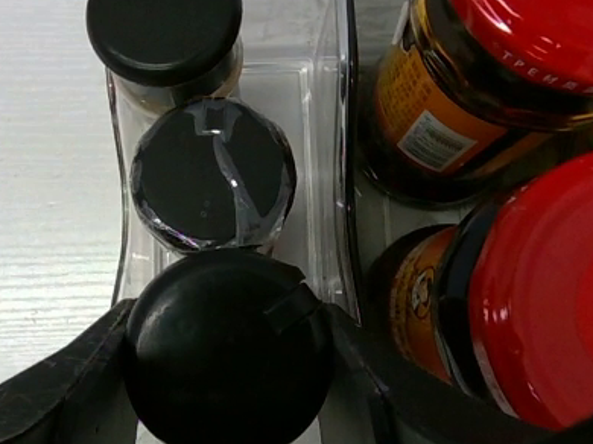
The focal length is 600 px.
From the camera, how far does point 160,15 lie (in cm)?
14.9

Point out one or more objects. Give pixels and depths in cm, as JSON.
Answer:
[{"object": "three-compartment tray", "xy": [312, 81], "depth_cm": 26.2}]

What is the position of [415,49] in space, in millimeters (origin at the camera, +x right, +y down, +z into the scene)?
(32, -46, 166)

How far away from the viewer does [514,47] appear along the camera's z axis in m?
0.13

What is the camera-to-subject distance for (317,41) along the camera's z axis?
0.25m

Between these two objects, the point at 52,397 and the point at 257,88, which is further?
the point at 257,88

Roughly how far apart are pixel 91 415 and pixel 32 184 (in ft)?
0.59

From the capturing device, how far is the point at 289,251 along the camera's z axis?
250 mm

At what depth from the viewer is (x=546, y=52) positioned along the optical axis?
0.13 meters

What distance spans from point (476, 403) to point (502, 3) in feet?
0.27

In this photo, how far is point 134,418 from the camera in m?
0.12

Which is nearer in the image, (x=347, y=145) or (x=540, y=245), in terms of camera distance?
(x=540, y=245)

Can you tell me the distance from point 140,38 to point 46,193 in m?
0.12

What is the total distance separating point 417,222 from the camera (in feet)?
0.84

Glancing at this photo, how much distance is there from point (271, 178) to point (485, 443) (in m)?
0.09

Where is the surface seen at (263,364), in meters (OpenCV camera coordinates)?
(-0.006, 0.026, 0.110)

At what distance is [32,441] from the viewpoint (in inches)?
2.53
